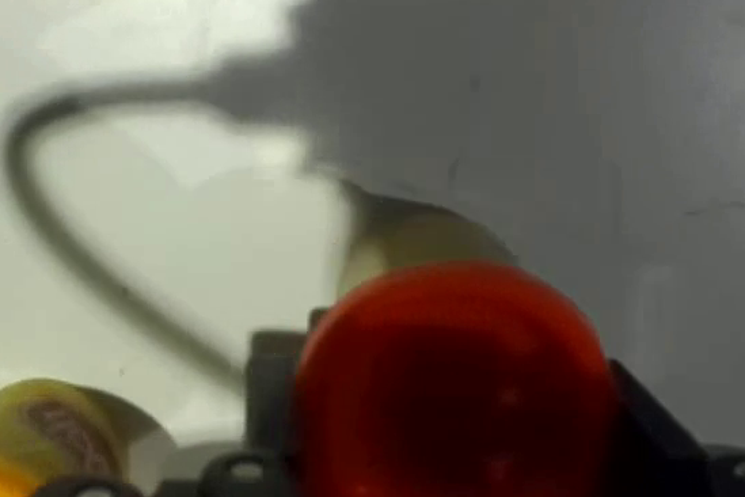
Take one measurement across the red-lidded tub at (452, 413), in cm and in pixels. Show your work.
True size ≈ 4.8 cm
Edge pixels: (303, 354), (608, 441)
Size in the image = √((608 - 303)² + (441 - 354)²) = 317 px
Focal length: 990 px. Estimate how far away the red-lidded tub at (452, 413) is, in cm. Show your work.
Distance = focal length × true size / size in the image = 990 × 4.8 / 317 = 15.0 cm
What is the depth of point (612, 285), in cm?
20.2
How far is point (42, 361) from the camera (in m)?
0.222
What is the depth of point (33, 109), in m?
0.204
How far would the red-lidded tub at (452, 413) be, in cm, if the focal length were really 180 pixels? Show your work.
Distance = focal length × true size / size in the image = 180 × 4.8 / 317 = 2.7 cm
